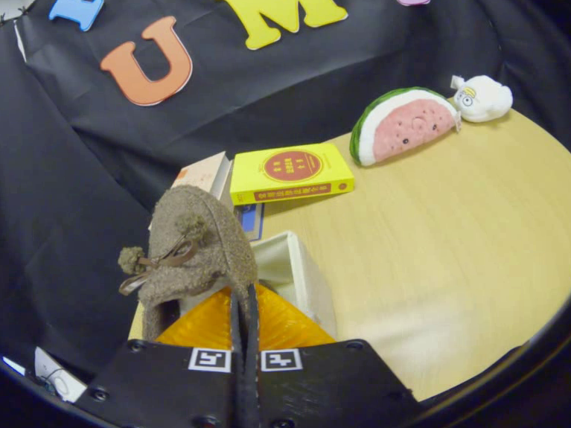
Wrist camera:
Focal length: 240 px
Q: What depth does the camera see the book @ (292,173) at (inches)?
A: 20.7
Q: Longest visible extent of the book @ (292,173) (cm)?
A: 27.1
